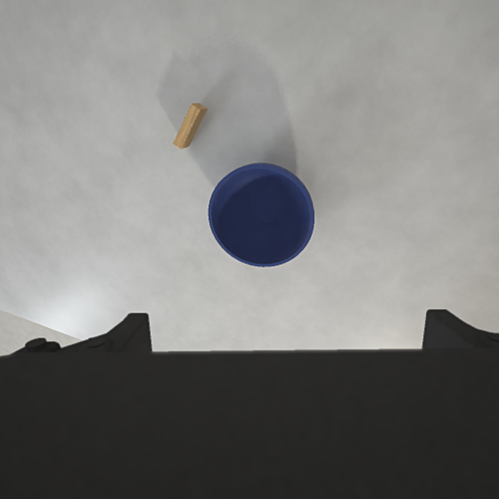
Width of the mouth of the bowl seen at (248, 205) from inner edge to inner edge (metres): 0.134
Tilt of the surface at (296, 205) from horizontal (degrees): 42
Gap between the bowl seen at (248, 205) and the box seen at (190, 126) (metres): 0.077
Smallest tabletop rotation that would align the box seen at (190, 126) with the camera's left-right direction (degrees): 58
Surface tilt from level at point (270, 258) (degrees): 84
